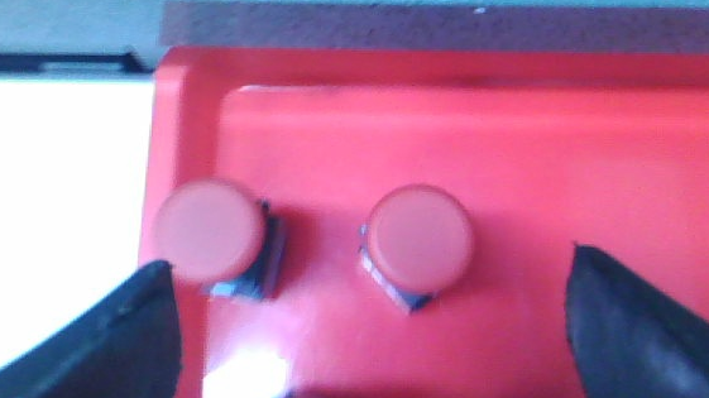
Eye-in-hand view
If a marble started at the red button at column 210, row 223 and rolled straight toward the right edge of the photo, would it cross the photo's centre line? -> yes
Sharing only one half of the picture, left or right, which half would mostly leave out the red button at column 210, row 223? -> right
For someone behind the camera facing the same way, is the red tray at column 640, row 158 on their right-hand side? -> yes
